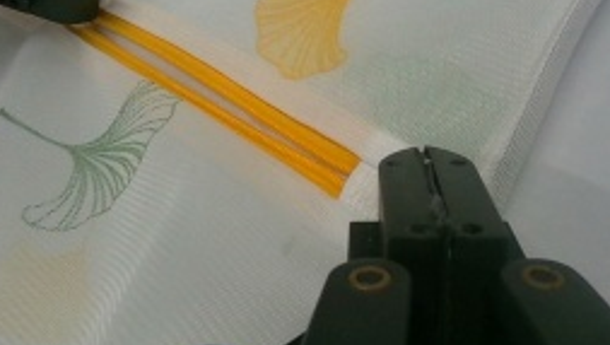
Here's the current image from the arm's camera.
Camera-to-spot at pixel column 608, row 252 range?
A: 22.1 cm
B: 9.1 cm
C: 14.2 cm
B
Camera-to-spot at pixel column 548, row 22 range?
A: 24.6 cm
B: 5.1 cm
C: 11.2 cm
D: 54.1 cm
C
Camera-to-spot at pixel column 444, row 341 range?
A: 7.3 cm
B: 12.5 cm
A
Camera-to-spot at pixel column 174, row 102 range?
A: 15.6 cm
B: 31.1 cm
A
